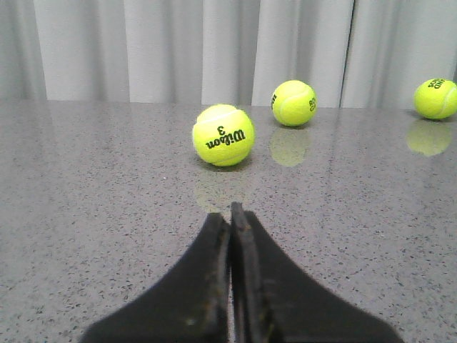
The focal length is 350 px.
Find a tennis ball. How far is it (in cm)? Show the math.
Pixel: (223, 131)
Opposite edges: (195, 123), (251, 148)
Size in the image = sqrt((251 - 195)^2 + (148 - 123)^2) = 61 px
Real size ≈ 6.8 cm
Distance = focal length * real size / size in the image = 350 * 6.8 / 61 = 39.0 cm
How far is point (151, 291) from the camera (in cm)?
7.2
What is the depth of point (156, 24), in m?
0.626
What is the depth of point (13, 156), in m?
0.439
